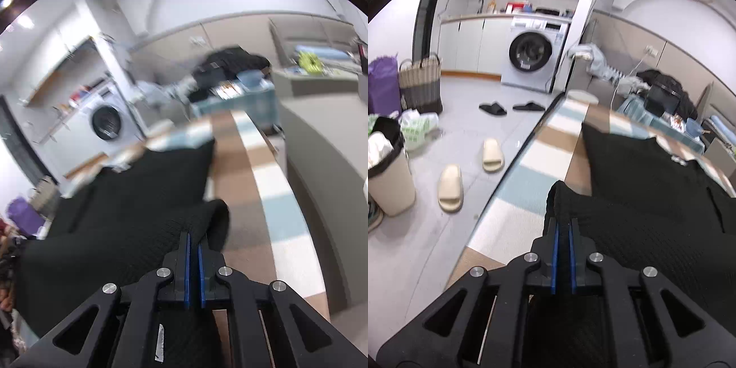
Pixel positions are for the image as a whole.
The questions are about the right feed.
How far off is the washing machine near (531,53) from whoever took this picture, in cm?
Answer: That's 183.6 cm.
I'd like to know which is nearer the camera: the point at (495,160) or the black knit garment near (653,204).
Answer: That's the black knit garment near (653,204).
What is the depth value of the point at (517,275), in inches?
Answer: Maybe 2.7 in.
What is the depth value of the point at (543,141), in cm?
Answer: Estimated at 33.7 cm.
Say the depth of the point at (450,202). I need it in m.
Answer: About 0.793 m.
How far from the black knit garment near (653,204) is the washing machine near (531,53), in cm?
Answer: They're about 240.2 cm apart.
